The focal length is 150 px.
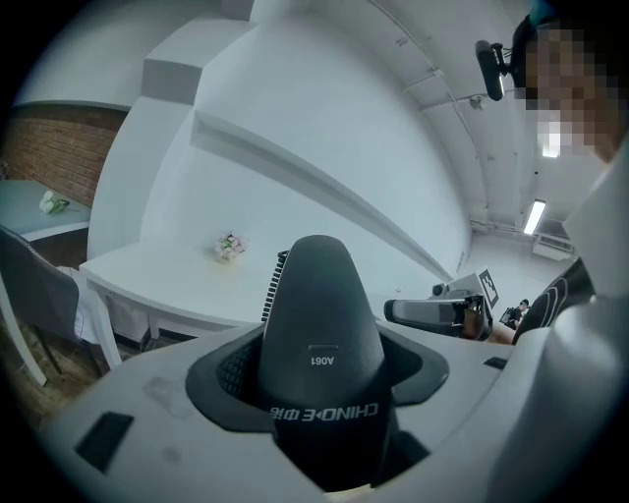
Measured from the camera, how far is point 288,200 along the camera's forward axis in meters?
0.94

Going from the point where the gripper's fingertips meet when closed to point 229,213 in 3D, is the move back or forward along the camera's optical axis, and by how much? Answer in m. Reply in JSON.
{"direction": "forward", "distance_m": 0.687}

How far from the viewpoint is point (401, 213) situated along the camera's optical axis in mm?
1245

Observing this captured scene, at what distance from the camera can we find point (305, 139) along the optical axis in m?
0.74

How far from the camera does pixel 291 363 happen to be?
0.06 m

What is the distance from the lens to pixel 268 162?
2.702 feet

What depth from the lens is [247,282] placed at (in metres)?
0.83

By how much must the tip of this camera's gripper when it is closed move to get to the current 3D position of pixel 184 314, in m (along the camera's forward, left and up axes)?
(0.195, 0.367, -0.122)

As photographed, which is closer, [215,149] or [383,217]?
[215,149]

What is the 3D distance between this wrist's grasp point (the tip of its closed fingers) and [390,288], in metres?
1.86

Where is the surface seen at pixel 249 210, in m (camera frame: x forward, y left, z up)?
(0.844, 0.412, 0.244)

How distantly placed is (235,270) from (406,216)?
149.5 centimetres

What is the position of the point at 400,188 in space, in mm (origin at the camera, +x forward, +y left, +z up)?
(1170, -752, 561)

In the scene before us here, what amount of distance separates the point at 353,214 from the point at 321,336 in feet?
3.97

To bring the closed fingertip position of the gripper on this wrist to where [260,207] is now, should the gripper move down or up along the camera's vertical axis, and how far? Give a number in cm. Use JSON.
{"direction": "up", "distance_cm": 32.0}

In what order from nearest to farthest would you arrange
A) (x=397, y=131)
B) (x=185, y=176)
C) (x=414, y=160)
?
(x=185, y=176) < (x=397, y=131) < (x=414, y=160)

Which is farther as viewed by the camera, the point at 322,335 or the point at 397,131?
the point at 397,131

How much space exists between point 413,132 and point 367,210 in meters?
1.05

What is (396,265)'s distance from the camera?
1631 mm

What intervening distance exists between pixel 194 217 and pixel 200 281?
37.0 cm

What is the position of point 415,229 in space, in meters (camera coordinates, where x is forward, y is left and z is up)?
(1.416, -1.059, 0.227)

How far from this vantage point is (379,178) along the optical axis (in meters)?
1.04

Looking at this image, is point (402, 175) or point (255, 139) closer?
point (255, 139)

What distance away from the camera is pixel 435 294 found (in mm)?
198

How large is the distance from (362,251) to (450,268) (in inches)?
102.10

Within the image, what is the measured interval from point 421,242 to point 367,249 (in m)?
0.79

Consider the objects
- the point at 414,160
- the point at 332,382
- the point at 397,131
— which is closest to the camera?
the point at 332,382
